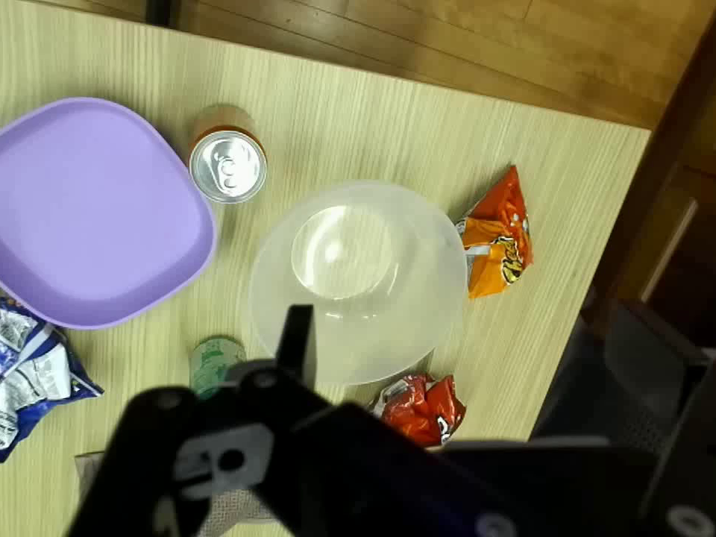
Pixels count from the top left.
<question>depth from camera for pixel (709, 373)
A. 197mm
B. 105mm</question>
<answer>B. 105mm</answer>
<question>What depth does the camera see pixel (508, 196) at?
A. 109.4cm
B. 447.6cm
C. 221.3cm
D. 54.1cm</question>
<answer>D. 54.1cm</answer>
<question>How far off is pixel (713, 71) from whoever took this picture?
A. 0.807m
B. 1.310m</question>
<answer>B. 1.310m</answer>
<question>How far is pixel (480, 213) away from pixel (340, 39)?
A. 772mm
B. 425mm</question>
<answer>A. 772mm</answer>
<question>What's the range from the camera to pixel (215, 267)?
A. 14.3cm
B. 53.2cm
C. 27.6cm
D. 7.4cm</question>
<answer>B. 53.2cm</answer>
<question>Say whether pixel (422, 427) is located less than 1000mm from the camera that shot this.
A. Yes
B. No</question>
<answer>A. Yes</answer>
